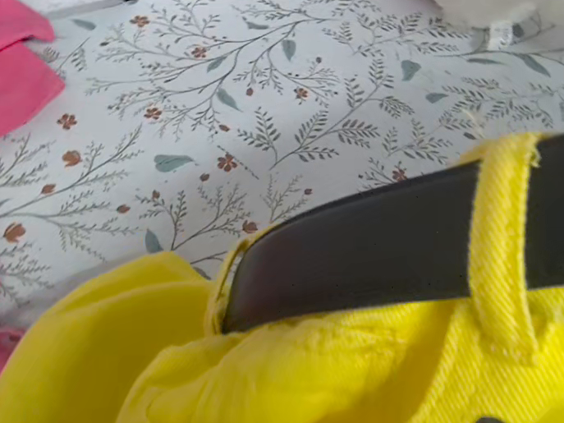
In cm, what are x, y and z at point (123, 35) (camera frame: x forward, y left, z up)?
(50.8, 15.7, 16.2)

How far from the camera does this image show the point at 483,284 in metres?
0.129

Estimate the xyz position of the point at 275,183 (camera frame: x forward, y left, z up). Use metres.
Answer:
(0.438, 0.009, 0.023)

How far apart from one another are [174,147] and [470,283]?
345 millimetres

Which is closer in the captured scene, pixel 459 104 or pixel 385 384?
pixel 385 384

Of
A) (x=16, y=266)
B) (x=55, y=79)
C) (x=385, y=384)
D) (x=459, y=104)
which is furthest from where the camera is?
(x=459, y=104)

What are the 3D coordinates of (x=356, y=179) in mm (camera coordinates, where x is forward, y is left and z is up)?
(451, -56, 27)

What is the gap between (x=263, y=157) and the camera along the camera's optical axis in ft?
1.477

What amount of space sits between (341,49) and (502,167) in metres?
0.432

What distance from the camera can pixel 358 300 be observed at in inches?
5.78

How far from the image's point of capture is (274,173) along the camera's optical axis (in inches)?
17.47

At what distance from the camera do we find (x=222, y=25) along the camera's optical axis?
1.757 ft

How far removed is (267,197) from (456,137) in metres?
0.180

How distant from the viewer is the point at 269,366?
156mm

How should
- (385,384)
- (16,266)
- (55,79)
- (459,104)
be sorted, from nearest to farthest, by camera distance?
1. (385,384)
2. (16,266)
3. (55,79)
4. (459,104)

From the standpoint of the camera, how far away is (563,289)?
13.5 centimetres

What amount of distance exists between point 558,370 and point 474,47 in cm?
48.2

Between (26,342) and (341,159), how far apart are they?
0.911 feet

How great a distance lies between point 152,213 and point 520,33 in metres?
0.394

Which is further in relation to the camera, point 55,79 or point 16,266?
point 55,79

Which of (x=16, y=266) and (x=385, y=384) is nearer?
(x=385, y=384)

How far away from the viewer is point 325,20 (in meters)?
0.561

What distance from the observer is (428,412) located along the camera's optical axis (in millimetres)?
139
